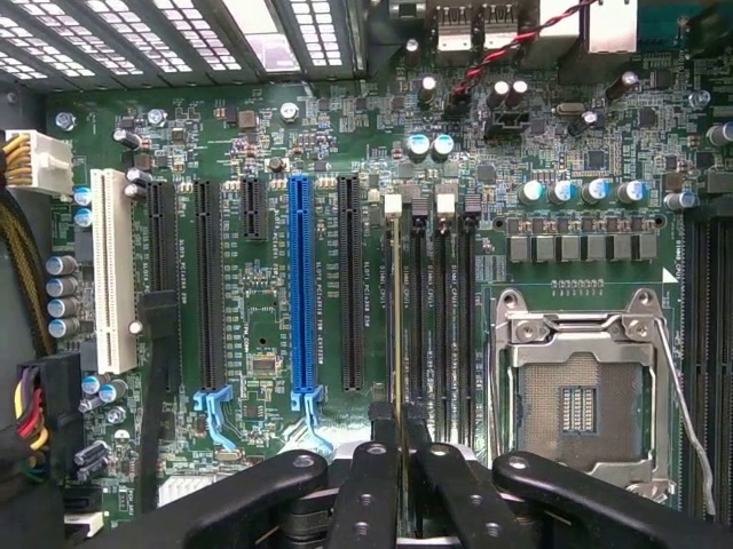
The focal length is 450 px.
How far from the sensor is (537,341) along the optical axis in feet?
0.62

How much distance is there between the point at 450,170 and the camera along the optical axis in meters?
0.19

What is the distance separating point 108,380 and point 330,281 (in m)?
0.11

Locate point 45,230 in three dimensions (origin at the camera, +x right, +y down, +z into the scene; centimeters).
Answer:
(-14.2, -2.2, 19.7)

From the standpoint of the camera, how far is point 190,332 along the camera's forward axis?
20.0cm

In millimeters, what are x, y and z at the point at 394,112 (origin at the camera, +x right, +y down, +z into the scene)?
(13, -72, 193)

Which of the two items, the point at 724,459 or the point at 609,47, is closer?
the point at 609,47

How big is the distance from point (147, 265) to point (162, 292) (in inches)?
1.15

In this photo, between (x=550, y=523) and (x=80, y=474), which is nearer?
(x=550, y=523)

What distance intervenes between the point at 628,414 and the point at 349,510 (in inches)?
6.26

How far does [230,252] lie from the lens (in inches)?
7.82

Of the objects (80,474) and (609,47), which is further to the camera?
(80,474)

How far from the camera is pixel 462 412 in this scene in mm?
193

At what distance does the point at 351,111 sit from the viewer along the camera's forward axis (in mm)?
194

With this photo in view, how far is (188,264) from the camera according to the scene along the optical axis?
0.20 m

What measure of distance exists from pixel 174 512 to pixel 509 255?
0.15 m

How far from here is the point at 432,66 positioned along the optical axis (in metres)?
0.19

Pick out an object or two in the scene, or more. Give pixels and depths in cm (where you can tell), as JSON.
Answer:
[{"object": "motherboard", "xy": [262, 160], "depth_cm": 19.6}, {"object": "ram", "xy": [399, 331]}, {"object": "processor socket", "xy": [578, 395], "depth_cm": 19.0}]
